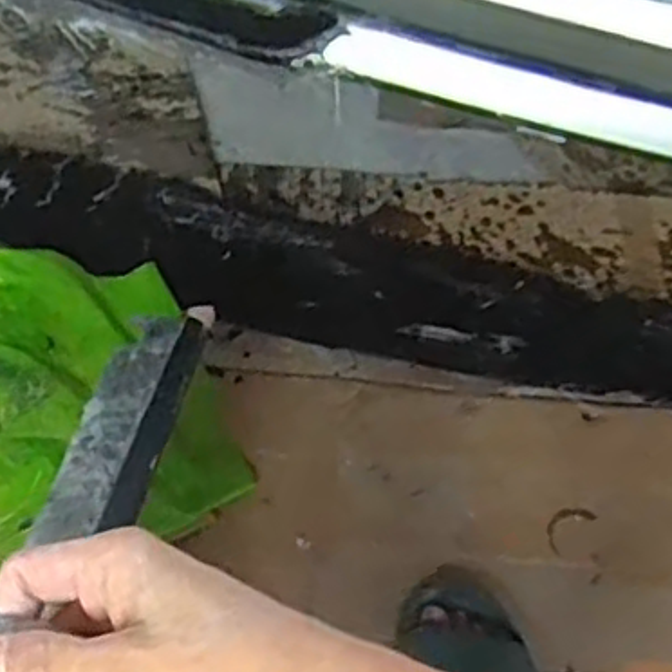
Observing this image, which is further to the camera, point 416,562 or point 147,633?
point 416,562

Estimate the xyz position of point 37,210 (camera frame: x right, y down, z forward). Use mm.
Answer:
(-340, -143, 1143)

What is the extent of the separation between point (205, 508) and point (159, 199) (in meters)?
0.41

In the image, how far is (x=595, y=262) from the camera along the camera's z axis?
4.170 feet

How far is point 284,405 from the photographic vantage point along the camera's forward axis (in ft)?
3.48

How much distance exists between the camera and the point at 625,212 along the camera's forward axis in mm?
1322

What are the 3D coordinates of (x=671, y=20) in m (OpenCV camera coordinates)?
(0.204, -0.192, 0.681)

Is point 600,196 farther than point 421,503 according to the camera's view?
Yes

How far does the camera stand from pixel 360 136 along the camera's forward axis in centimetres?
129.0

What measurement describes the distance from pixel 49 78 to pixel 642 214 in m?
0.76

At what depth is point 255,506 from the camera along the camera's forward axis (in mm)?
986

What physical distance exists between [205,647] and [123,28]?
0.56 m

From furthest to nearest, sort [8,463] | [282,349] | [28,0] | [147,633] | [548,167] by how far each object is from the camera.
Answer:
[548,167], [282,349], [8,463], [28,0], [147,633]

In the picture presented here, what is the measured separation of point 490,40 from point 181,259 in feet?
1.80

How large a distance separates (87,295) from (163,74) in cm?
41.6

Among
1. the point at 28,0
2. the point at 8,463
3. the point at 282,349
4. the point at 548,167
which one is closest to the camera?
the point at 28,0

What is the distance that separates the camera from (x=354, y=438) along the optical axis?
1.04 meters

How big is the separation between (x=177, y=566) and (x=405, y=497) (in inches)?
27.43

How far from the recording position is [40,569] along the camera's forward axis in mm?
334

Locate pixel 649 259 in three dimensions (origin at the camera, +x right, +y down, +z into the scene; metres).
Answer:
(0.369, -0.088, 1.285)

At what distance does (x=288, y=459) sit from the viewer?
40.20 inches

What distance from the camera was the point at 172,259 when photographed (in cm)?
115.9

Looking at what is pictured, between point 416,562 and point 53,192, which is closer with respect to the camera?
point 416,562
